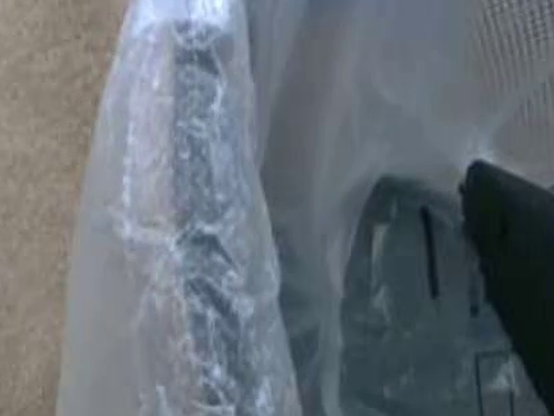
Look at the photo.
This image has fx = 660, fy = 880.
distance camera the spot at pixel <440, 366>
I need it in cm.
35.5 centimetres.
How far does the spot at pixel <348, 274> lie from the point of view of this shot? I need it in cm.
36.1 centimetres.
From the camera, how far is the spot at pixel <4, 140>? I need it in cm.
35.9 centimetres.
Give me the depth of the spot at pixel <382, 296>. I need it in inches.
14.2 inches.
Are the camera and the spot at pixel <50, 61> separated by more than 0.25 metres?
Yes.
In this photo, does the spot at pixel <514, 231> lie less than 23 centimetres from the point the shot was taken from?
Yes.
